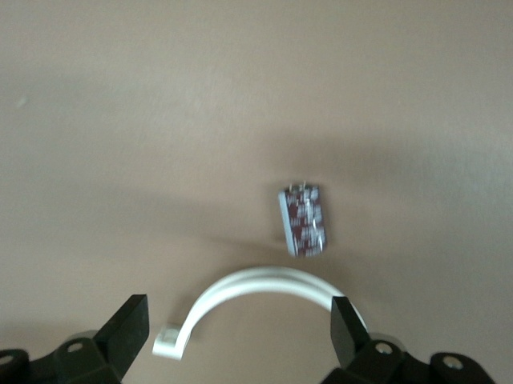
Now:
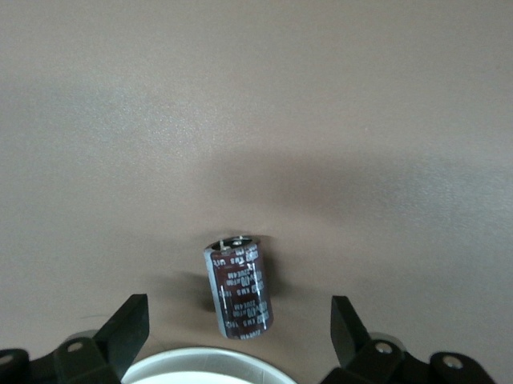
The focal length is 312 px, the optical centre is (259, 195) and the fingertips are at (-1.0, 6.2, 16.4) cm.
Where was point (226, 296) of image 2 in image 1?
[296, 224]
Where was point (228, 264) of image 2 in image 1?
[298, 201]
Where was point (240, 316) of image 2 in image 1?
[305, 239]
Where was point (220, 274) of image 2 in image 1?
[293, 208]
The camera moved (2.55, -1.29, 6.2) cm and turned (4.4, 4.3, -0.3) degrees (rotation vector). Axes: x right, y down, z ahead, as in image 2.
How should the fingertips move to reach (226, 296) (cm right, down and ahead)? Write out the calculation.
Same point in image 1: (296, 224)
Lens distortion: small
Corrected for the turn = (296, 224) rotated by (-4.4, -4.3, 0.3) degrees = (272, 248)
Disparity in y = 248 - 296 = -48 px
Pixels from centre = 248 - 195 = 53 px
Depth = (focal length * move down - pixels from centre * move ahead) / disparity = (312 * (-1.29) - 53 * 6.2) / (-48) = (-402.48 - 328.6) / (-48) = -731.08 / (-48) = 15.2 cm
Right of the camera = (x - centre x) * depth / focal length = (226 - 259) * 15.2 / 312 = -1.6 cm
Down from the camera = (y - centre y) * depth / focal length = (296 - 195) * 15.2 / 312 = 4.9 cm
Offset = (right, down, depth) - fingertips = (-1.6, 4.9, 15.2) - (-1.0, 6.2, 16.4) = (-0.6, -1.3, -1.2) cm
Between the fingers? maybe
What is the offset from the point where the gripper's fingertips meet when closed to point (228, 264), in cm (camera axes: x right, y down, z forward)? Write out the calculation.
Same point in image 1: (298, 201)
Lens distortion: small
Corrected for the turn = (298, 201) rotated by (-4.4, -4.3, 0.3) degrees = (274, 225)
Disparity in x = 274 - 228 = 46 px
Pixels from centre = 274 - 259 = 15 px
Depth = (focal length * move right - pixels from centre * move ahead) / disparity = (312 * 2.55 - 15 * 6.2) / 46 = (795.6 - 93) / 46 = 702.6 / 46 = 15.3 cm
Right of the camera = (x - centre x) * depth / focal length = (228 - 259) * 15.3 / 312 = -1.5 cm
Down from the camera = (y - centre y) * depth / focal length = (264 - 195) * 15.3 / 312 = 3.4 cm
Offset = (right, down, depth) - fingertips = (-1.5, 3.4, 15.3) - (-1.0, 6.2, 16.4) = (-0.5, -2.8, -1.1) cm
Between the fingers? no
